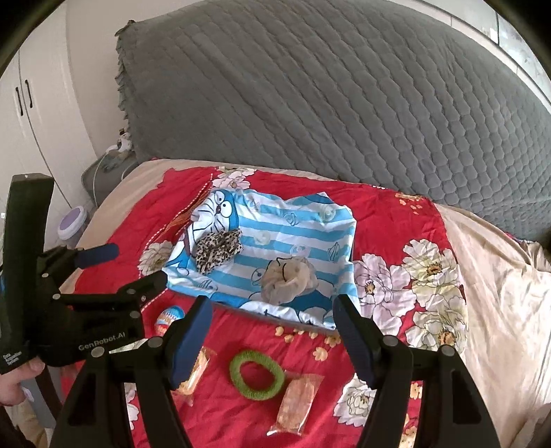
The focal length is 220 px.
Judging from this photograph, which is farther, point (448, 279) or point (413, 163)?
point (413, 163)

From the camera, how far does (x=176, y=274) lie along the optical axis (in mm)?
320

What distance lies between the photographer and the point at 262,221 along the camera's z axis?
0.448 m

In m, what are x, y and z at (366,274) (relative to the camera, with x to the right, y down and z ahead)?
(0.159, 0.086, 0.344)

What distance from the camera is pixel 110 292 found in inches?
13.18

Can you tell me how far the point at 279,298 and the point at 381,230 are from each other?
26.2 centimetres

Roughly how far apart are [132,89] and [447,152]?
1.031m

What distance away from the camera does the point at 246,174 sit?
0.559 m

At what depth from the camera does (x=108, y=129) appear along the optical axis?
0.882 m

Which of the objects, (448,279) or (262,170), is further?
(262,170)

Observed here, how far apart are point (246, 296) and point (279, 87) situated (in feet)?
1.656

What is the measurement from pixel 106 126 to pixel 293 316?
138.0 centimetres

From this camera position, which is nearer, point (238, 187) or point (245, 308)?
point (245, 308)

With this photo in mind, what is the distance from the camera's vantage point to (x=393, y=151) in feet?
1.670

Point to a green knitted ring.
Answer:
(257, 374)

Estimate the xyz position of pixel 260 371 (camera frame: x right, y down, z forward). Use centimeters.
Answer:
(-2.1, 20.6, 25.1)

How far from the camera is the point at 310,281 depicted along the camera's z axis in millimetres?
299

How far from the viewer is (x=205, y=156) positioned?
2.155ft
